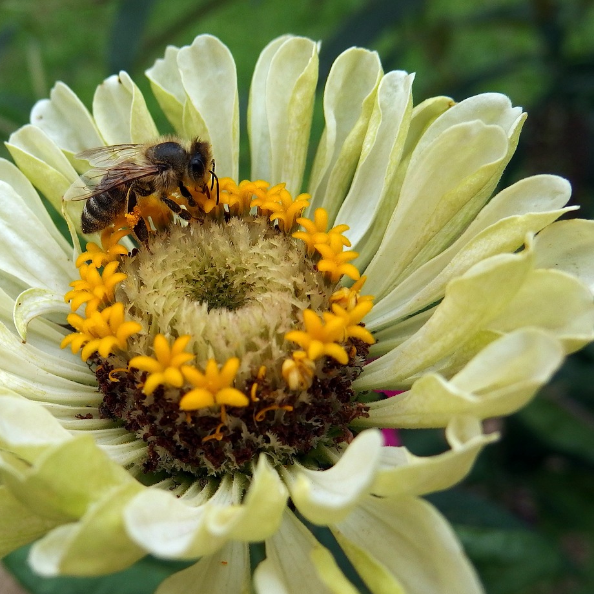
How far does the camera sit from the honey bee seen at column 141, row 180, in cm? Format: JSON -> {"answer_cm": 11.6}
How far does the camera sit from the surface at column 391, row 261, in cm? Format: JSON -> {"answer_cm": 11.1}
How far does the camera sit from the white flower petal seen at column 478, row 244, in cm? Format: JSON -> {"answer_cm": 9.9}
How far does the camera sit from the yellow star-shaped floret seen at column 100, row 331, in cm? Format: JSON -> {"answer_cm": 10.6}
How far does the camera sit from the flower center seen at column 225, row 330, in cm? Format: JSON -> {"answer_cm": 10.4}
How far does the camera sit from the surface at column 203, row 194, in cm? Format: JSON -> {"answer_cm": 11.8}
